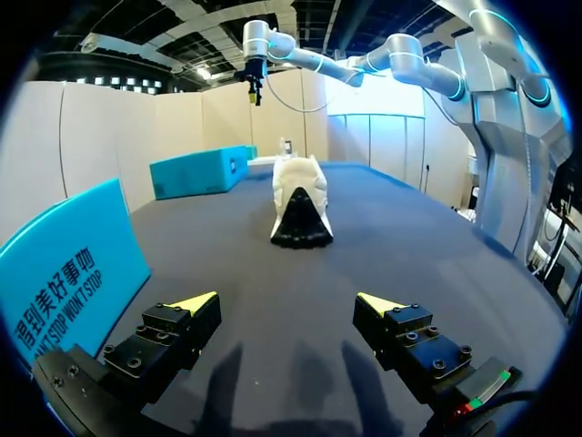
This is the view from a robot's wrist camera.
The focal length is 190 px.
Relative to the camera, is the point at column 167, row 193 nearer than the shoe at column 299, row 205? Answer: No.
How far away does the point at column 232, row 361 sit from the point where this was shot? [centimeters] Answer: About 11.9 centimeters.
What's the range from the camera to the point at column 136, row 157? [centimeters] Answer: About 170.7 centimeters.
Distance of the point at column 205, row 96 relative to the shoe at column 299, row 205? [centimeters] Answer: About 306.9 centimeters.
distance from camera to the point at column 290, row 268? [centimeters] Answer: About 23.2 centimeters.
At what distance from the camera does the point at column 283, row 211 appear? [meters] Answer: About 0.267 meters.
